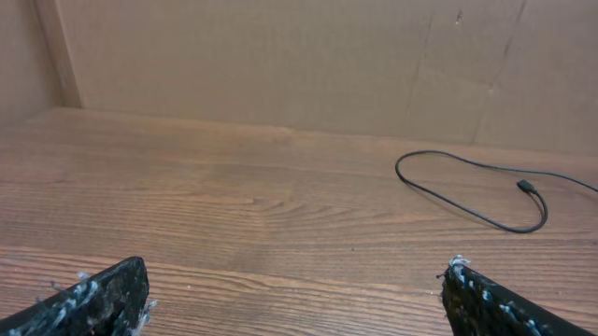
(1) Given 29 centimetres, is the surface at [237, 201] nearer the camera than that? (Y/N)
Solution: N.
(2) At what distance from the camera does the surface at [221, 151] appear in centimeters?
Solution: 51.5
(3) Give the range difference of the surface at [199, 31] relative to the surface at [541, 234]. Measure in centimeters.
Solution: 16.9
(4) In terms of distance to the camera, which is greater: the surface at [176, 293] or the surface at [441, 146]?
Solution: surface at [441, 146]
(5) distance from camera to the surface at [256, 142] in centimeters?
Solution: 55.6
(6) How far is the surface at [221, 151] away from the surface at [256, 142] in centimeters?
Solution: 6.9
